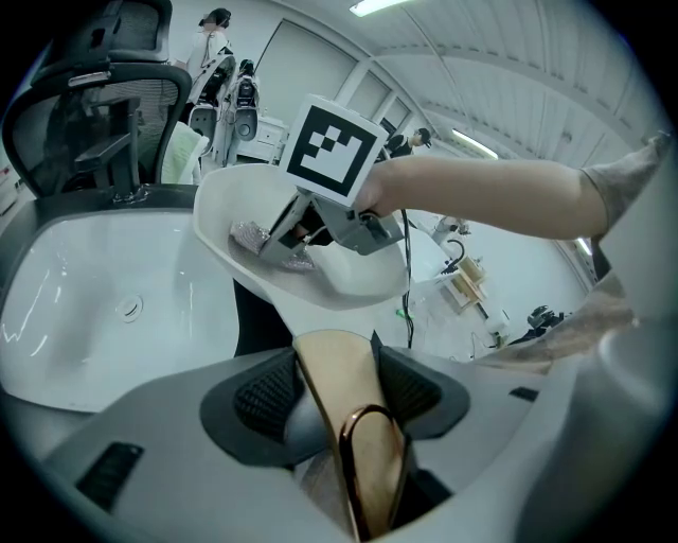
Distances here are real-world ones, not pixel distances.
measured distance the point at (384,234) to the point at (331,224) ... 7.4 centimeters.
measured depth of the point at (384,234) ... 18.0 centimeters.
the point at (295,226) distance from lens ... 15.7 centimeters.
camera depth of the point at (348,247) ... 18.9 centimeters.
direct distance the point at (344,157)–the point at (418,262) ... 115.6 centimeters.
